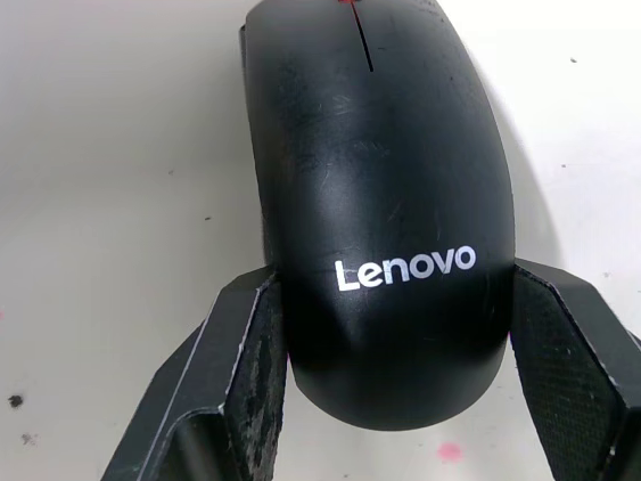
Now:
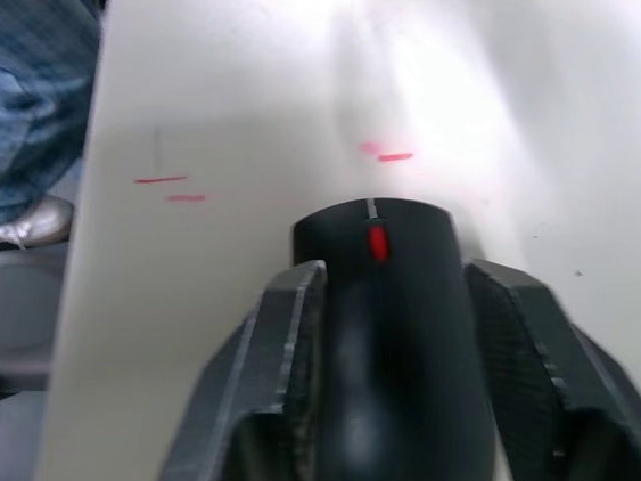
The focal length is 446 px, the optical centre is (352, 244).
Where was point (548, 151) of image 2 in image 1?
out of view
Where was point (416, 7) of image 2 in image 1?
out of view
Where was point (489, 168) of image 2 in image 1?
out of view
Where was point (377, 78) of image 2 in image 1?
out of view
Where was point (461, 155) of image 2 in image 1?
out of view
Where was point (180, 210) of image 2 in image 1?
out of view
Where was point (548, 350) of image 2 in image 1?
on the gripper
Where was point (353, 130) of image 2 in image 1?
out of view
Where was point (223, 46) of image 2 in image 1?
out of view
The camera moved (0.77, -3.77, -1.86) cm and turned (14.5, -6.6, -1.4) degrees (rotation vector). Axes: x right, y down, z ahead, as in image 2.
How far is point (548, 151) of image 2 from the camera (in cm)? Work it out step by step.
Match in image 1: out of view, so can't triangulate
Depth ~ 18.4 cm
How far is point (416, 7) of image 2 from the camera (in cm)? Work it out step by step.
Match in image 1: out of view, so can't triangulate
Depth ~ 22.1 cm
